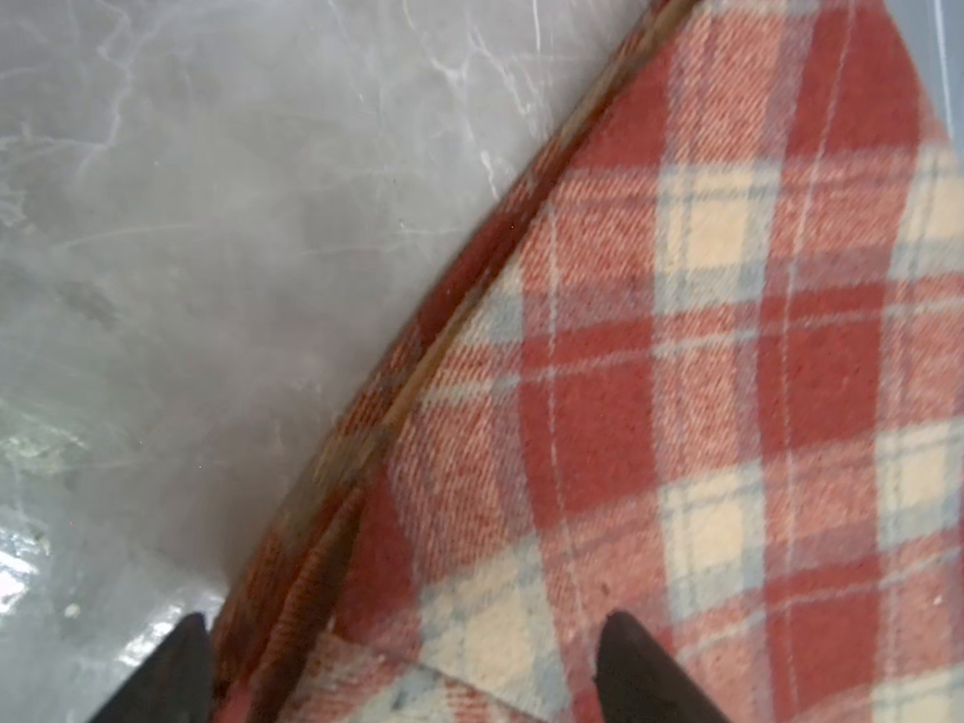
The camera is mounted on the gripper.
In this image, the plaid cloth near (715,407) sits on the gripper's right.
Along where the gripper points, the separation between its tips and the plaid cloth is 8.0 cm.
